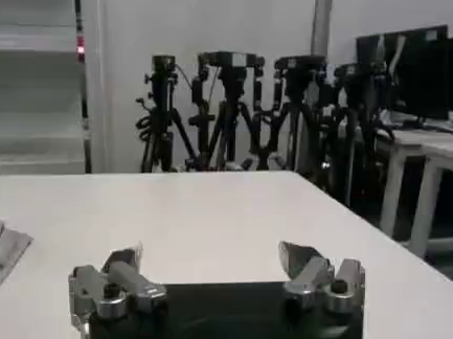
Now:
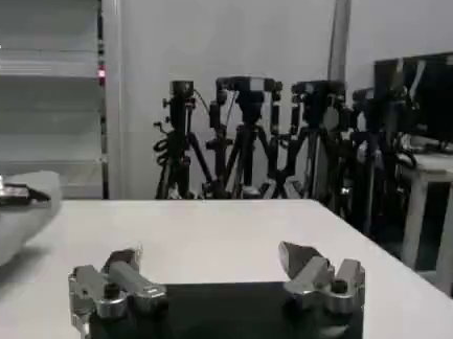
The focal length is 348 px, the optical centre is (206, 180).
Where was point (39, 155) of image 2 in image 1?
[20, 133]
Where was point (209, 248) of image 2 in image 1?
[191, 219]
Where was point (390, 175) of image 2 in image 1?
[369, 149]
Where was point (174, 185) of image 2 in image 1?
[157, 162]
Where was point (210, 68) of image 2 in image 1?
[192, 42]
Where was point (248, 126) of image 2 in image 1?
[231, 102]
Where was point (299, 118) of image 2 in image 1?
[282, 94]
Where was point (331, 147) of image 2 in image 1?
[312, 122]
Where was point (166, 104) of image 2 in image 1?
[148, 80]
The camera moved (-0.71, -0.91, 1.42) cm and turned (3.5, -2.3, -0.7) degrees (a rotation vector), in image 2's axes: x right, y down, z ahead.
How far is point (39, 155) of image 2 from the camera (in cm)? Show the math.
Same point in image 1: (20, 133)
Lens distortion: small
Without the rotation = (20, 133) rotated by (-3.5, 2.3, 0.7) degrees = (39, 153)
Shift in y = 153 - 155 = -2 px, too small to triangulate
Estimated depth ≈ 138.0 cm
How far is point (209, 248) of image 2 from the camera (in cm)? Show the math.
Same point in image 1: (191, 219)
Lens distortion: small
Without the rotation = (191, 219) rotated by (-3.5, 2.3, 0.7) degrees = (204, 241)
Shift in y = 241 - 248 = -7 px, too small to triangulate
Estimated depth ≈ 51.2 cm
